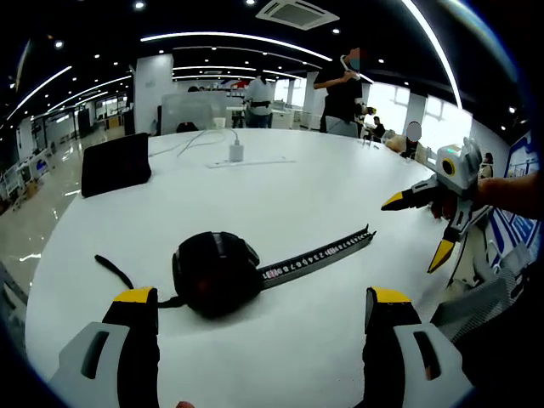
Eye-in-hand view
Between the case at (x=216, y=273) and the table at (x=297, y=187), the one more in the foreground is the case.
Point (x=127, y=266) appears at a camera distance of 20.1 centimetres.
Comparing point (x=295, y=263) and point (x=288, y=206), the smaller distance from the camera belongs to point (x=295, y=263).
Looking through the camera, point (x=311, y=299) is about 20.4 centimetres away.
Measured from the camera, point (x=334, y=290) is 21.6 centimetres away.
